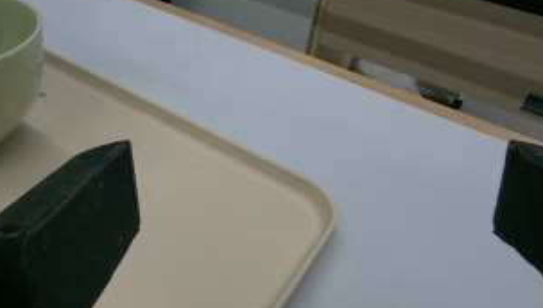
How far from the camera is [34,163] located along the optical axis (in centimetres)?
24.3

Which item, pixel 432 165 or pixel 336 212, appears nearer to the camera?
pixel 336 212

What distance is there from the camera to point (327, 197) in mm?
247

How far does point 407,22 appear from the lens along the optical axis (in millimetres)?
1293

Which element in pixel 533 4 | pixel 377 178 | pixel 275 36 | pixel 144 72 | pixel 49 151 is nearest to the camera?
pixel 49 151

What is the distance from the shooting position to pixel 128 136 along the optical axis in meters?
0.283

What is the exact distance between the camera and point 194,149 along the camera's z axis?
28.2 centimetres

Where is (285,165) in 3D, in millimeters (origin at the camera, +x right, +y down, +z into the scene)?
(11, 8, 290)

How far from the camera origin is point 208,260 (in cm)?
20.5

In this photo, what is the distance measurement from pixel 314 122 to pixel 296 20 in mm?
1247

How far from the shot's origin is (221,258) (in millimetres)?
207

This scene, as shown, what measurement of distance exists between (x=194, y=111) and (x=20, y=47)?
153mm

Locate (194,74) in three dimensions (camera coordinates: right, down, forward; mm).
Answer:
(-79, -82, 398)

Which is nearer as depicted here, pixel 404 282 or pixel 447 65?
pixel 404 282

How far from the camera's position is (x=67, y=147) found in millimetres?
261

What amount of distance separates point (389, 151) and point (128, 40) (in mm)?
315

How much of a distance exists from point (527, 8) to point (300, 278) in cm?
99.9

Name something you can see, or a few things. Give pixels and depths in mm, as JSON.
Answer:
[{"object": "tray", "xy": [199, 212], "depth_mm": 232}]
